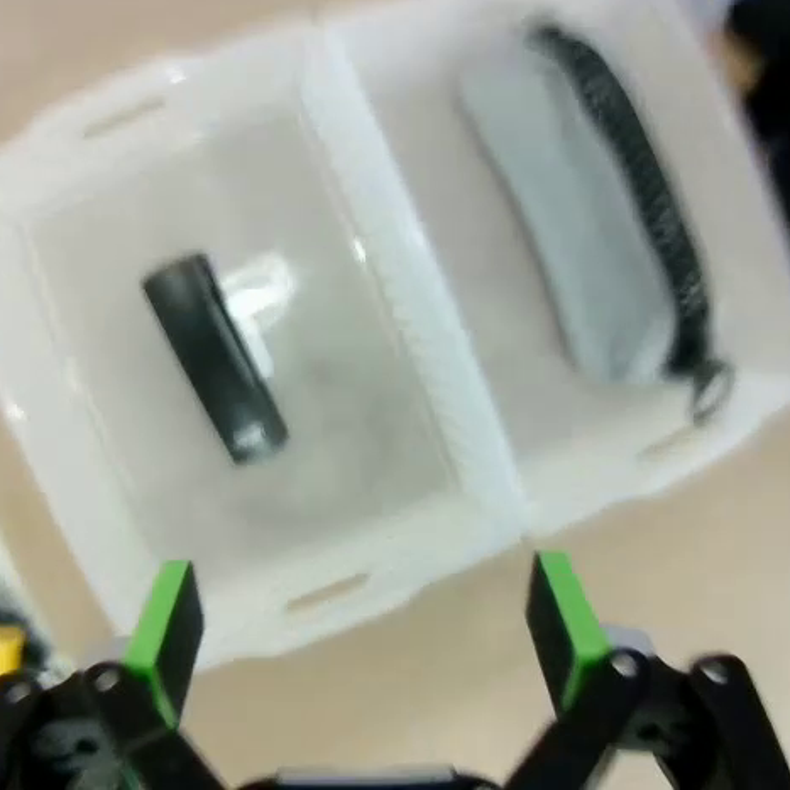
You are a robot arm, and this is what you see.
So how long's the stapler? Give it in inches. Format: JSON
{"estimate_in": 4.4}
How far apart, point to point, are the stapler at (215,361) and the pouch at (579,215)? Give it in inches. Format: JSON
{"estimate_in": 8.0}
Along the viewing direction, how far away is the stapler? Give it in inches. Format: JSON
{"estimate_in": 11.9}
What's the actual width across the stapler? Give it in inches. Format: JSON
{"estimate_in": 1.3}
